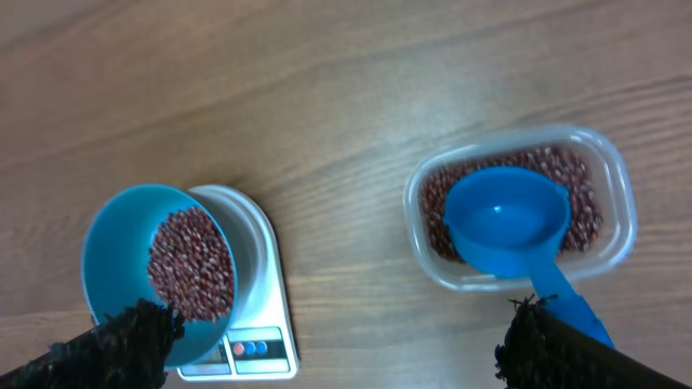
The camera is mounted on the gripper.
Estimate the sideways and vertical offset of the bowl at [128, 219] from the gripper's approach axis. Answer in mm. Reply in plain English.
In the gripper frame, pointing the fingers straight at the bowl at [128, 219] calls for a shift of 218 mm left and 100 mm down.

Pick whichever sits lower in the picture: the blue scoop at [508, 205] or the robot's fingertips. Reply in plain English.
In the picture, the robot's fingertips appear lower than the blue scoop at [508, 205].

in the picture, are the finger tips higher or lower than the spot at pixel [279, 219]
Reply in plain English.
In the picture, the finger tips appear lower than the spot at pixel [279, 219].

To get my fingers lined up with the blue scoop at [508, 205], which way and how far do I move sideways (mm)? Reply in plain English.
Centering the tool tip on the blue scoop at [508, 205] calls for a sideways translation of 139 mm right.

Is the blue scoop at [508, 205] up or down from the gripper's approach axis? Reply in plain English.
For pointing at the blue scoop at [508, 205], the required vertical shift in the gripper frame is down.

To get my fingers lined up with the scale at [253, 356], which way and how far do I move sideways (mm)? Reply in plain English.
Centering the tool tip on the scale calls for a sideways translation of 100 mm left.

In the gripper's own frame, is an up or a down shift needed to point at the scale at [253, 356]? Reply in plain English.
To aim directly at the scale at [253, 356], the end effector must shift, in its own frame, down.

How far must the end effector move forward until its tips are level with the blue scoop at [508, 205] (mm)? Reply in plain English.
In the gripper's forward direction, the gap from the tips to the blue scoop at [508, 205] measures 193 mm.

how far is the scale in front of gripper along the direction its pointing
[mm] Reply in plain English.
The along-axis distance from the fingertips to the scale works out to 204 mm.

